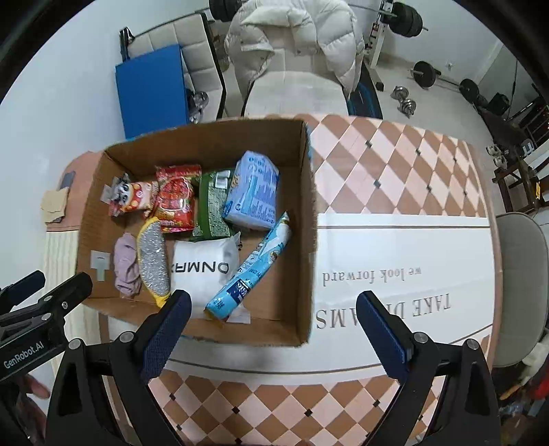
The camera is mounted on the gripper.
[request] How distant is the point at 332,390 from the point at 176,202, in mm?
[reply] Around 383 mm.
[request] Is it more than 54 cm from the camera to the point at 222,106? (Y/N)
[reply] Y.
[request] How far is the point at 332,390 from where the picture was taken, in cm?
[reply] Around 25.6 cm.
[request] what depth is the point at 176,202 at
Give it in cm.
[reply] Around 29.6 cm.
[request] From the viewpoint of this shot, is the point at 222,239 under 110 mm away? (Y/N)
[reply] N.
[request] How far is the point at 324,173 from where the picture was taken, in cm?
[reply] Around 33.4 cm.
